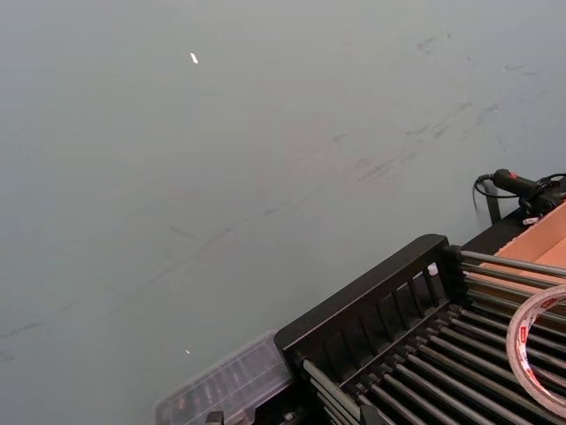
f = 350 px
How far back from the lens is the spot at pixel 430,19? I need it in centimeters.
46.3 centimeters.
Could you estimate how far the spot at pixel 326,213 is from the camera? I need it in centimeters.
48.9 centimeters.
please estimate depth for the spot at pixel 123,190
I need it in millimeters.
392 millimeters.
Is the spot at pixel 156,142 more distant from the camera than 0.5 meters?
No.
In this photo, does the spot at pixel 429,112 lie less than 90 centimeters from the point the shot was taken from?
Yes.
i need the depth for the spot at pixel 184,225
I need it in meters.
0.424 meters.
